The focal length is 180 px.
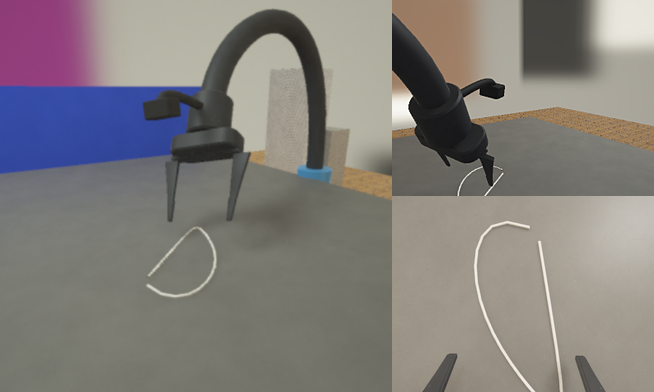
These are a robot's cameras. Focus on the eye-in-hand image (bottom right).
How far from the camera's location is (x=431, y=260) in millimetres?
215

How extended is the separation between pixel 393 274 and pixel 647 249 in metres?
0.279

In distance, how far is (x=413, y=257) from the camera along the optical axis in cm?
22.0

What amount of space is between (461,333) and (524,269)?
9.8cm

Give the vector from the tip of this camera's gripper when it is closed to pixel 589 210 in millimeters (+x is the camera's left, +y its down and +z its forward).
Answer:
(-73, -135, 40)

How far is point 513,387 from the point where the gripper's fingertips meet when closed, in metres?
0.060

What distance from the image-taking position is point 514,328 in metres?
0.191

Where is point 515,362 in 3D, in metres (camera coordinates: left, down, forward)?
(0.007, 0.070, 0.188)

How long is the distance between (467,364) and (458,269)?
0.342 ft

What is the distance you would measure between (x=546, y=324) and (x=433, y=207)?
0.190 metres

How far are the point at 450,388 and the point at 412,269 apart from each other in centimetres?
14.3

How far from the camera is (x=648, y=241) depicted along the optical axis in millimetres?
175

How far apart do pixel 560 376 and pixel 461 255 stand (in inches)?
6.52

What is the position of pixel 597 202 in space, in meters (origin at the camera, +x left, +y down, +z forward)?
(-0.075, -0.093, 0.187)

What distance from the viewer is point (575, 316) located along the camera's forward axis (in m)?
0.181

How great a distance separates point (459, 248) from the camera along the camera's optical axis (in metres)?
0.210

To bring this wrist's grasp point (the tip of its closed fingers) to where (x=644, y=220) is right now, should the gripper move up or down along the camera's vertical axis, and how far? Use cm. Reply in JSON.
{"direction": "up", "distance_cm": 12.1}

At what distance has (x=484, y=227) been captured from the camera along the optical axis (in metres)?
0.206

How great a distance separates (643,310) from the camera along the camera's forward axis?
17.1 cm

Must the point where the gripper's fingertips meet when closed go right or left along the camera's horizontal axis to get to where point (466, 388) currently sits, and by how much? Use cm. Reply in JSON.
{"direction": "left", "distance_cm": 5.5}

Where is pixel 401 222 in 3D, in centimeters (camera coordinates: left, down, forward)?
(15.0, -8.9, 22.7)

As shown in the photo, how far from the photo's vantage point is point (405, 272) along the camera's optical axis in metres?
0.220
